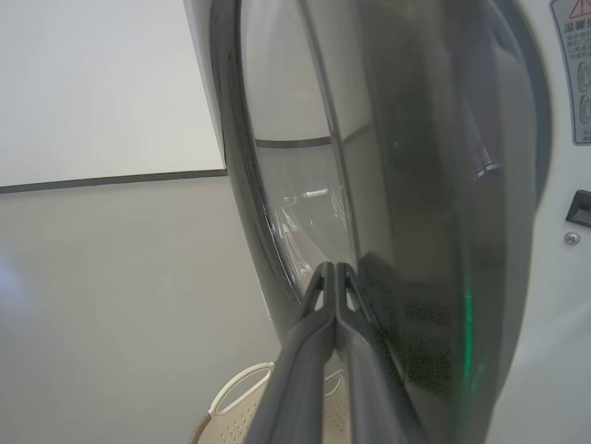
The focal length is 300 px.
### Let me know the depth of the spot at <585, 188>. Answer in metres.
0.159 m

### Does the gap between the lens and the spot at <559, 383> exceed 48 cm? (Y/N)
N

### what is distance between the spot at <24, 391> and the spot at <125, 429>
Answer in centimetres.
25.8 cm

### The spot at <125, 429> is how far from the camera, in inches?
21.2 in

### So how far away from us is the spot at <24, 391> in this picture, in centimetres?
61.9 cm

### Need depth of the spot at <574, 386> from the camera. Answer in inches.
7.3 in

